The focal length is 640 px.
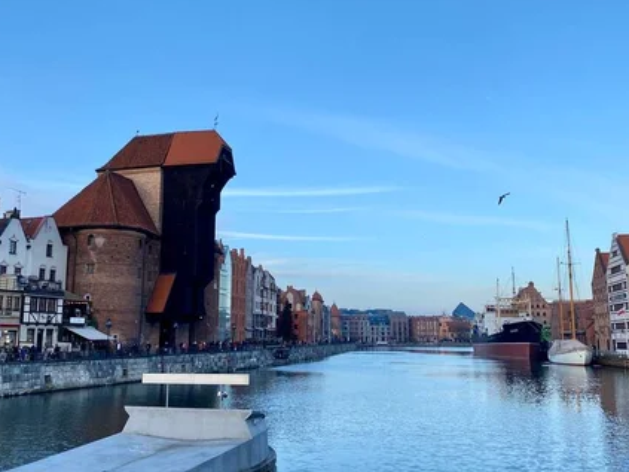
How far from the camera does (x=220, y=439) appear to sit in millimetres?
21137

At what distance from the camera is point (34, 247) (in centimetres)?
6465

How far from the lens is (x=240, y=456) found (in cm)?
2017

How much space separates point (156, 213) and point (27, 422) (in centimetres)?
4680

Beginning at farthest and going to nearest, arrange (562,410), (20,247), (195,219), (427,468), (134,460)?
(195,219)
(20,247)
(562,410)
(427,468)
(134,460)

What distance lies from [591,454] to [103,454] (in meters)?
21.1

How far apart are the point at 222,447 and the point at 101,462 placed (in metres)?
3.66

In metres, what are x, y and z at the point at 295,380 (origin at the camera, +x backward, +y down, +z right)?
(-72.91, 16.36, -2.20)

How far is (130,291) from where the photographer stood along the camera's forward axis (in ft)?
230

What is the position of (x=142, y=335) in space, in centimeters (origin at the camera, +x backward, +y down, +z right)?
(-7275, 1128, -1955)

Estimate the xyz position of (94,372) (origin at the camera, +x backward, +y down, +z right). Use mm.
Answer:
(-54879, 11685, -18809)

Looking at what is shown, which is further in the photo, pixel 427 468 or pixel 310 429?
pixel 310 429

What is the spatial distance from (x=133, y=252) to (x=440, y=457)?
50.5m

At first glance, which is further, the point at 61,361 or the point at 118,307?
the point at 118,307

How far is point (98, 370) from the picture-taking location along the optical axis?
55.6 metres

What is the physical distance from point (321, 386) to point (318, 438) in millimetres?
32757

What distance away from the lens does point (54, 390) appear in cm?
4938

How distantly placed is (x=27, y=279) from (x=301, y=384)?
94.6 feet

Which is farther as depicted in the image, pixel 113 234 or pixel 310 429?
pixel 113 234

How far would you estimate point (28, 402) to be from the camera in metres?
42.4

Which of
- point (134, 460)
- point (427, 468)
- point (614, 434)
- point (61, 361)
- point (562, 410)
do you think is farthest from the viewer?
point (61, 361)

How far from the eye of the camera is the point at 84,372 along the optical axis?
175 ft

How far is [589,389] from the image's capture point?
58.6 meters
